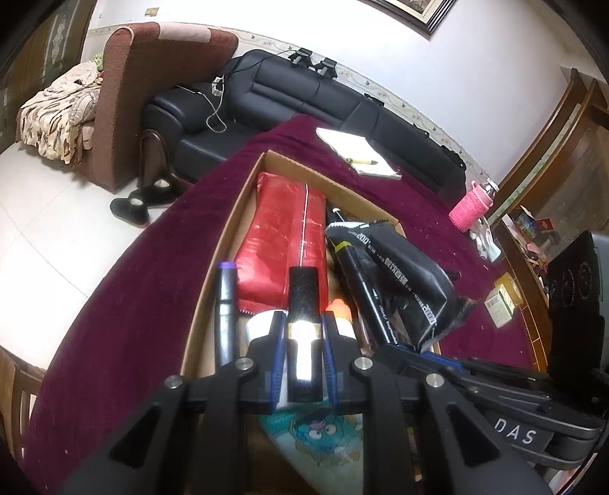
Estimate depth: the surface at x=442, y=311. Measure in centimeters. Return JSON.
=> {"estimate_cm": 13.3}
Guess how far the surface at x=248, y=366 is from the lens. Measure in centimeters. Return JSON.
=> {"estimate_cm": 7.6}
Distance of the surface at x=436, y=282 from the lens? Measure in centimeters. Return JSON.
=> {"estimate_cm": 14.1}
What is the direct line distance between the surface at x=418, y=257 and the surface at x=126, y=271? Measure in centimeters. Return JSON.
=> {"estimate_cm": 21.6}
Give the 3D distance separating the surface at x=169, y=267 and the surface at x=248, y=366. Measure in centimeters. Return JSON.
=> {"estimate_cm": 11.7}
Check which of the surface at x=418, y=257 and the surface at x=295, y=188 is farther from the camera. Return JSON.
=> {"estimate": "surface at x=295, y=188"}
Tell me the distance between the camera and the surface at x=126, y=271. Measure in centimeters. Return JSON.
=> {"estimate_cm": 13.6}
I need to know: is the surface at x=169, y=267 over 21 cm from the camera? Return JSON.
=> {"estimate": false}
